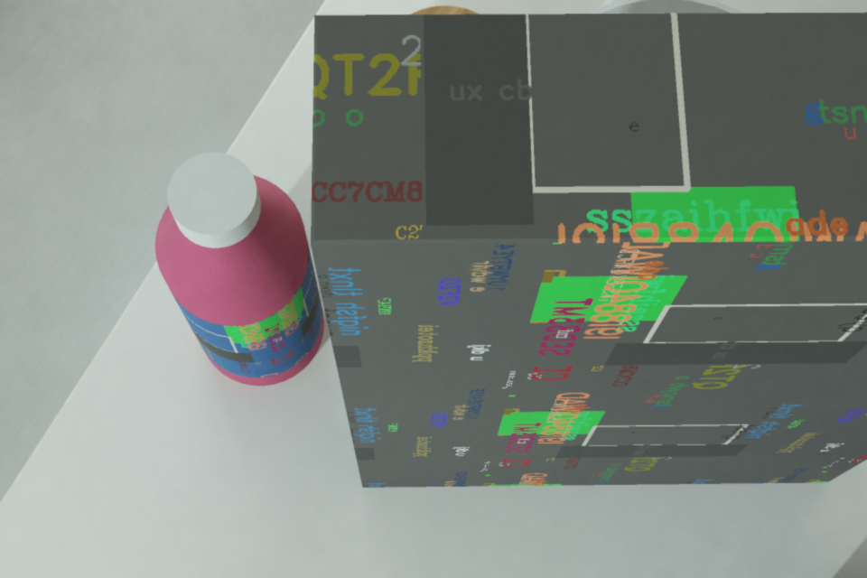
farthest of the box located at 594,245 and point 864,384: Point 864,384.
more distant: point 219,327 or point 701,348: Point 219,327.
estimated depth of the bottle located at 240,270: 472 millimeters.
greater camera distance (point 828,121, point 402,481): Point 402,481.
